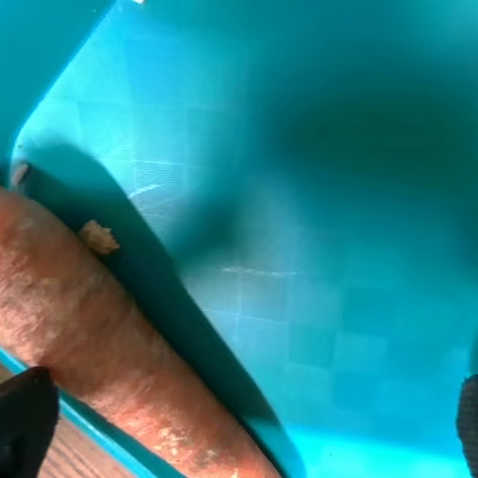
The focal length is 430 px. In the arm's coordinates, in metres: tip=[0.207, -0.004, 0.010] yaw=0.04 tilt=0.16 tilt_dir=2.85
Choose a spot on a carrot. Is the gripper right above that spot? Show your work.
Carrot: at (5, 264)
Going straight down, the gripper lands at: (266, 343)
Offset right in the picture: about -0.054 m
Offset up in the picture: about 0.027 m
Picture right, in the arm's axes = (cos(yaw), sin(yaw)) = (cos(0.04), sin(0.04)) = (0.999, 0.040)
Picture up, in the arm's axes = (-sin(yaw), cos(yaw)) = (-0.040, 0.999)
Move = offset right * picture right + offset up * picture up = -0.054 * (0.999, 0.040) + 0.027 * (-0.040, 0.999) = (-0.055, 0.025) m
Target = tip + move = (0.207, -0.004) + (-0.055, 0.025) = (0.152, 0.021) m
Length of the move = sqrt((-0.055)^2 + 0.025^2) = 0.060 m
Lined up (within 0.02 m)? 0.060 >= 0.02, so no
